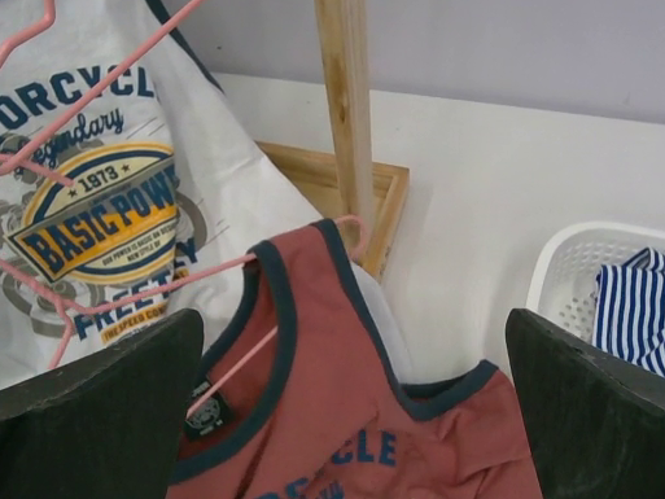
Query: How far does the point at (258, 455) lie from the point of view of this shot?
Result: About 41.5 cm.
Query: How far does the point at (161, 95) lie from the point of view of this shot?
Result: About 50.0 cm.
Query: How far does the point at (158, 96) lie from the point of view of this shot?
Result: About 49.9 cm.
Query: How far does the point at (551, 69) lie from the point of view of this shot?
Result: About 66.3 cm.
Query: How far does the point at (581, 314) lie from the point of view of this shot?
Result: About 52.7 cm.
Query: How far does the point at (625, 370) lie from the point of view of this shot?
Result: About 9.4 cm.
